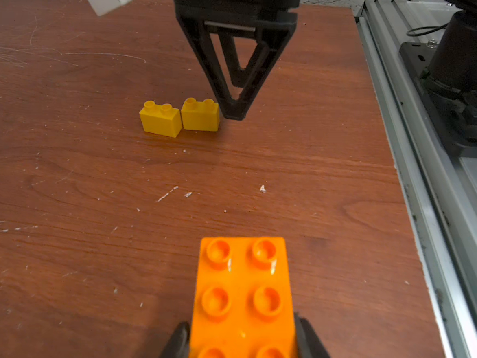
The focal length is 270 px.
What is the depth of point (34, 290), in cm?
15.4
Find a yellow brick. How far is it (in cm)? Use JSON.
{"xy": [162, 122], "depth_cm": 23.5}
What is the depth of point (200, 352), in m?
0.075
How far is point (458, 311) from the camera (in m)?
0.158
